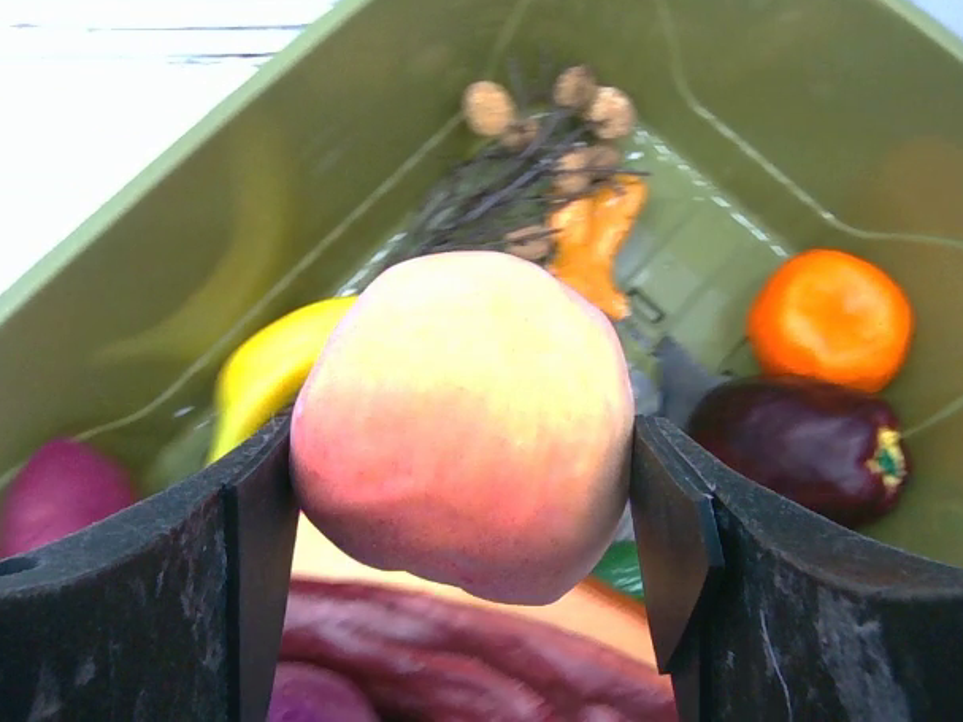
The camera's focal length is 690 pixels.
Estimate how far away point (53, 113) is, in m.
0.383
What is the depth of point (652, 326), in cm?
35.6
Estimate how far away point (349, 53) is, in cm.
23.6
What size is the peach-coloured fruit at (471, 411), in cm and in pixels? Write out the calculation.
Actual size ≈ 6.2 cm
Opposite edges: (424, 578), (515, 257)
Size in the image = √((515 − 424)² + (578 − 257)²) = 334 px
